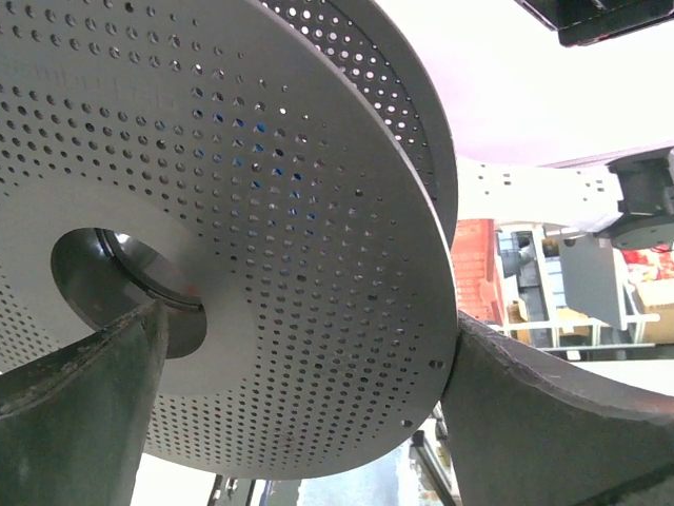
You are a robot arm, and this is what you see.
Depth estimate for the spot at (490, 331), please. Approx. 115 mm.
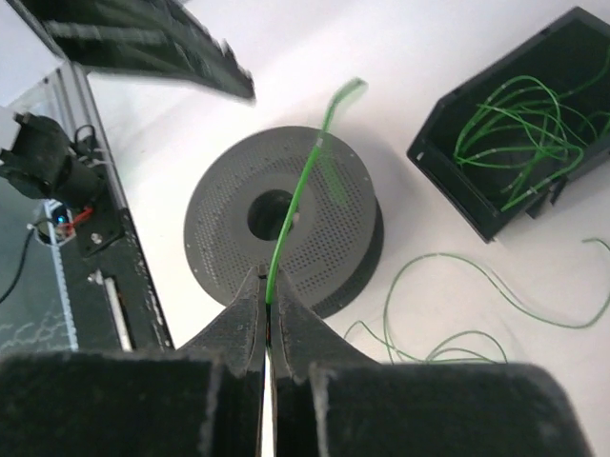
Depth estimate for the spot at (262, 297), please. Approx. 111 mm.
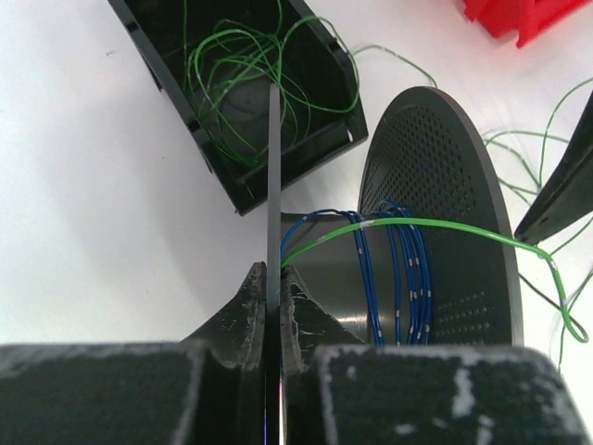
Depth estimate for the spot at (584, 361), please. Approx. 324 mm.
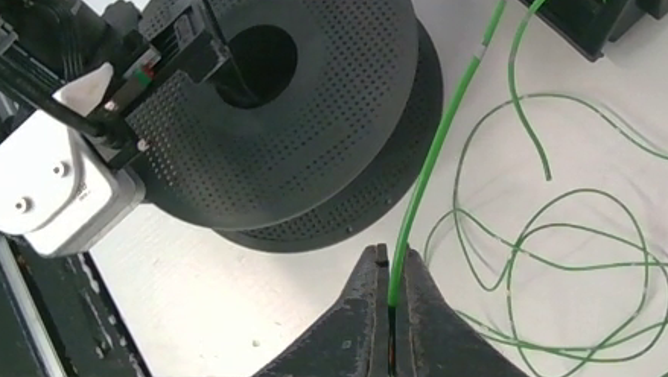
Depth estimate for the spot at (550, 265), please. Approx. 355 mm.
